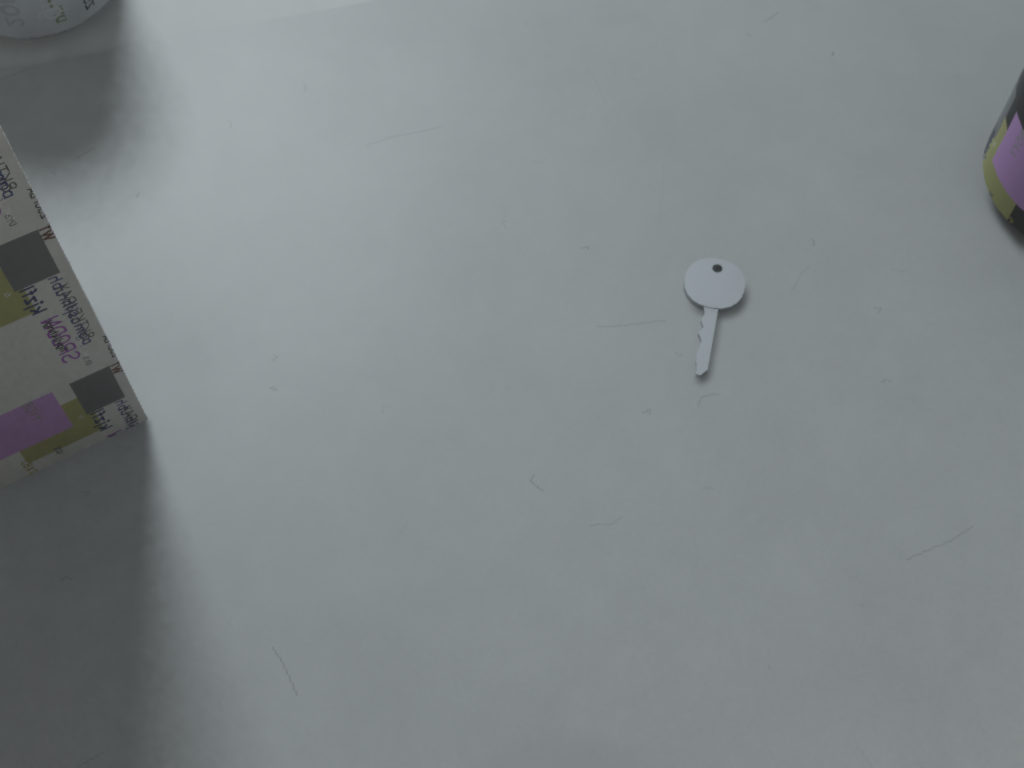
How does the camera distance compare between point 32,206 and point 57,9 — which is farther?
point 57,9

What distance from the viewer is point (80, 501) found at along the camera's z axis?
0.459 metres

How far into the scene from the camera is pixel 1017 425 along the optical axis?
0.476 metres

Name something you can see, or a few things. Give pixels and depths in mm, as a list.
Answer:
- key (712, 299): 499 mm

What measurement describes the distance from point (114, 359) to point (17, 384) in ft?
0.106

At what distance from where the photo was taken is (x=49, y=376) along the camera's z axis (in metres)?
0.426

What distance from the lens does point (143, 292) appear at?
503 mm

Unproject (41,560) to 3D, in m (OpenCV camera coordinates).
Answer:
(-0.163, 0.061, 0.448)

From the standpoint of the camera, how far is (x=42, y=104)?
1.808 ft

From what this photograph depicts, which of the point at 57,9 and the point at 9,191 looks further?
the point at 57,9

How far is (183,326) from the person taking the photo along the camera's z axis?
0.496 m

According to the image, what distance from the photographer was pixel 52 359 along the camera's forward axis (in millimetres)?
420

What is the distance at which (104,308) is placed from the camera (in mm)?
500

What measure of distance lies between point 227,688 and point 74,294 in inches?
5.40

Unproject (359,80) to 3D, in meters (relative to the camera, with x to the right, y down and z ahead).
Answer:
(-0.066, -0.131, 0.559)

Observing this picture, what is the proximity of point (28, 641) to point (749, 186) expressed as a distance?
0.325 m

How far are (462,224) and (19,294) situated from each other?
0.188 m

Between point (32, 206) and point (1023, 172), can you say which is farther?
point (1023, 172)
